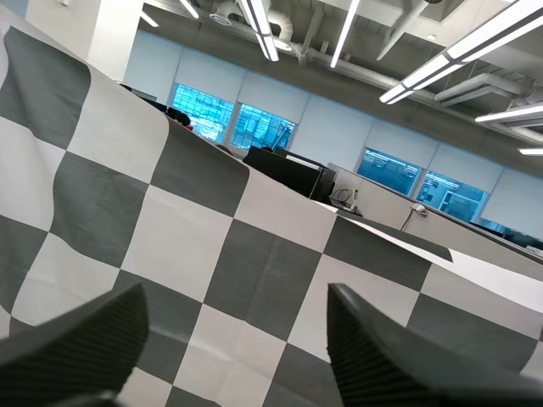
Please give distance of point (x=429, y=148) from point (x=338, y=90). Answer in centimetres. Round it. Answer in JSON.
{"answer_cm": 176}
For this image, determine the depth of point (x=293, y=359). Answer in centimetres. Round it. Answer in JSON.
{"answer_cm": 53}
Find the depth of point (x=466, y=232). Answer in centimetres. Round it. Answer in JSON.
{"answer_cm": 95}
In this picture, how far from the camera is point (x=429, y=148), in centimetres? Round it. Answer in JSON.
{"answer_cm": 526}
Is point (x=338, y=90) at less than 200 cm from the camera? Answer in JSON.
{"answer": false}
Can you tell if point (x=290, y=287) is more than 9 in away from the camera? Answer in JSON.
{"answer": true}
